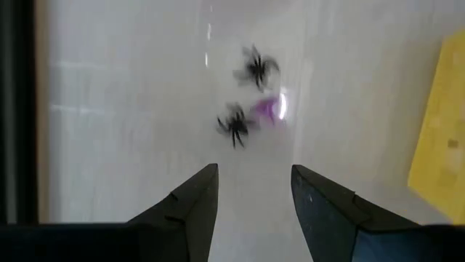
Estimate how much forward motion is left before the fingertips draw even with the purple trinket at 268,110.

About 82 mm

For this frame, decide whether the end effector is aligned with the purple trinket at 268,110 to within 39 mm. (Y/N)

Y

